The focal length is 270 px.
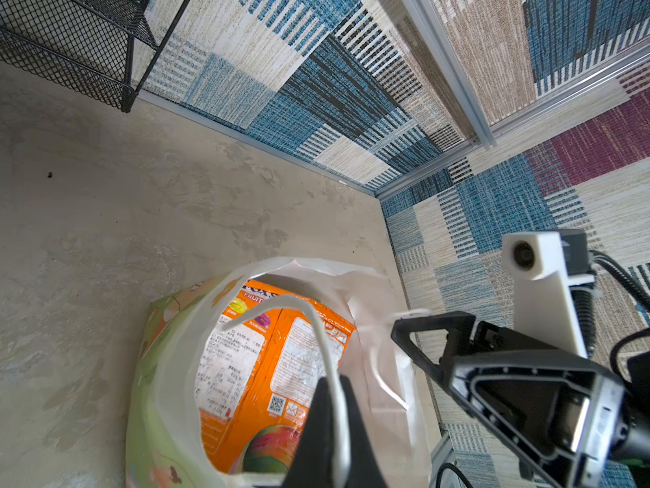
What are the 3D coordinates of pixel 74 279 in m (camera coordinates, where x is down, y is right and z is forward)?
(0.036, -0.274, 0.309)

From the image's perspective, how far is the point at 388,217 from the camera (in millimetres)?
1001

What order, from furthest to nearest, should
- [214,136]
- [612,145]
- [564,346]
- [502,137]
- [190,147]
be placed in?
1. [502,137]
2. [612,145]
3. [214,136]
4. [190,147]
5. [564,346]

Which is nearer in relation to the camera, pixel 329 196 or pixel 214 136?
pixel 214 136

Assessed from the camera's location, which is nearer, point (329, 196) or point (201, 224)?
point (201, 224)

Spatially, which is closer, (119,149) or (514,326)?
(514,326)

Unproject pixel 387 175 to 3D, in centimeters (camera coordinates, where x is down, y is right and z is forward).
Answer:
(-21.9, 21.2, 91.2)

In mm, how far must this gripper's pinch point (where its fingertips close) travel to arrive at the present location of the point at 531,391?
147

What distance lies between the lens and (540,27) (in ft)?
1.61

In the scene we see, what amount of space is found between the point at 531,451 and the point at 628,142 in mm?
796

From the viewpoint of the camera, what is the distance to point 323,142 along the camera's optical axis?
68.8cm

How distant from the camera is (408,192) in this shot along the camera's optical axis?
95.4 cm

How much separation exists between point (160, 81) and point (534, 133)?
0.88 meters

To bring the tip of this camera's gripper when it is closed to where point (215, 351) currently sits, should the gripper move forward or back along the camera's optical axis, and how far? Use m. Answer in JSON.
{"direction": "forward", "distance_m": 0.116}

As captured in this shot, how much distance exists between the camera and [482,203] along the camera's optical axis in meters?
0.79

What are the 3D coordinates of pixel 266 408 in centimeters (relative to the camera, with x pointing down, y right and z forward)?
(11.7, -4.5, 21.3)

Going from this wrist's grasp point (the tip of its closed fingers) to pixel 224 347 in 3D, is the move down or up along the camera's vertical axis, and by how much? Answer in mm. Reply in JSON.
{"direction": "down", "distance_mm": 26}

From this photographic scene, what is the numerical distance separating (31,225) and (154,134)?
7.85 inches

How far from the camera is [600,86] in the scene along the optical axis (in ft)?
2.06

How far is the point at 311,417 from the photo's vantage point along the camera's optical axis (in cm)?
7.5

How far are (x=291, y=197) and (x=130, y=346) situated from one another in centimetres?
38.5

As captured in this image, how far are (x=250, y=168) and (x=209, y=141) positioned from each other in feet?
0.29

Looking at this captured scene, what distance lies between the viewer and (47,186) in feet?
1.04

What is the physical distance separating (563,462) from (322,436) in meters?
0.17

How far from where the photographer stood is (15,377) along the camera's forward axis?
0.26 meters

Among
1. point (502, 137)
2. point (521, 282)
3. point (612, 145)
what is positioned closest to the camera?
point (521, 282)

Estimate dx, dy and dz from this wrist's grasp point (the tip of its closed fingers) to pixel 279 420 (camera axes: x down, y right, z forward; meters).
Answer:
(0.078, -0.037, 0.119)
